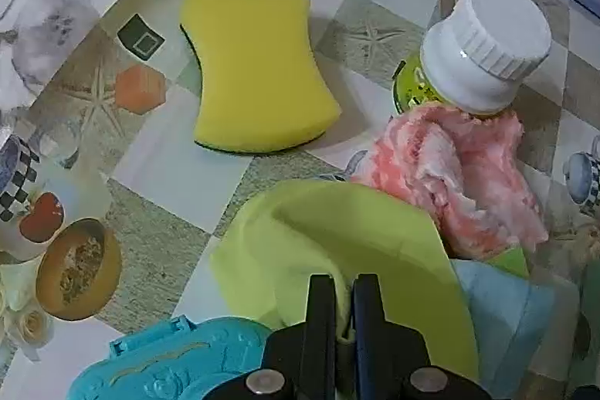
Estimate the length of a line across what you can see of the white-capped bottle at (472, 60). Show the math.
Actual size ≈ 5.6 cm
Edge pixels: (429, 27), (515, 93)
Size in pixels = sqrt((515 - 429)^2 + (93 - 27)^2) = 108 px
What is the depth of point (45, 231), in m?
0.20
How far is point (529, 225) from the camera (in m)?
0.24
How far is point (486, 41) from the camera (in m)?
0.20
